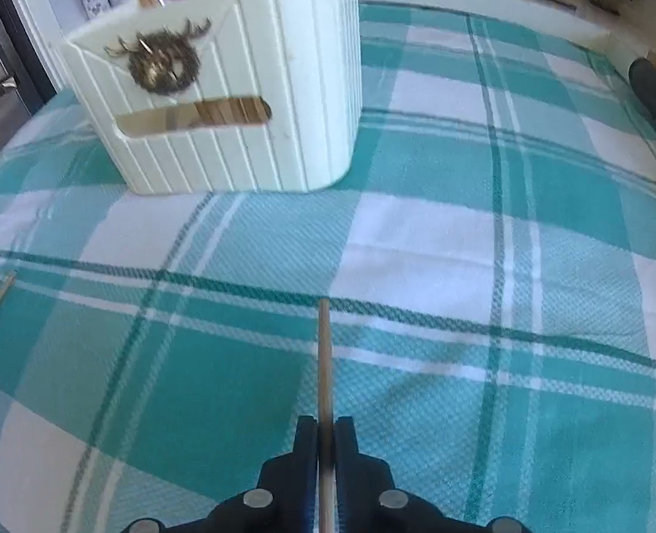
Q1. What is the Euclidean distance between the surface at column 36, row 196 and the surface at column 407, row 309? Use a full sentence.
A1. distance from the surface at column 36, row 196 to the surface at column 407, row 309 is roughly 13.1 inches

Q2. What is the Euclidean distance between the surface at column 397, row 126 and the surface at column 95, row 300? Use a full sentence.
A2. distance from the surface at column 397, row 126 to the surface at column 95, row 300 is roughly 8.9 inches

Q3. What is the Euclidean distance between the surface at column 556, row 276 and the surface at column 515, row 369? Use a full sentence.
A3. distance from the surface at column 556, row 276 to the surface at column 515, row 369 is roughly 2.4 inches

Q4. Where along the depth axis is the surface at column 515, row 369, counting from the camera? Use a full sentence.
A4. The surface at column 515, row 369 appears at a camera distance of 5.5 inches.

